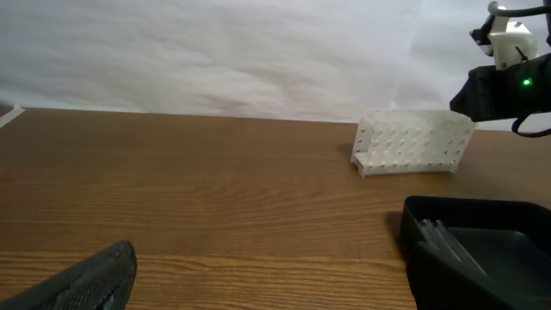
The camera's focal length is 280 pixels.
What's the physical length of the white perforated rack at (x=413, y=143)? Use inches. Probably 7.2 in.
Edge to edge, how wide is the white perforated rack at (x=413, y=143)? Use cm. 10.4 cm or so.
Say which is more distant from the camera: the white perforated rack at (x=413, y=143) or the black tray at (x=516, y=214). The white perforated rack.
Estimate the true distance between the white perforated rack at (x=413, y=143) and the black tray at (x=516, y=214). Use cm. That's roughly 15.7 cm.
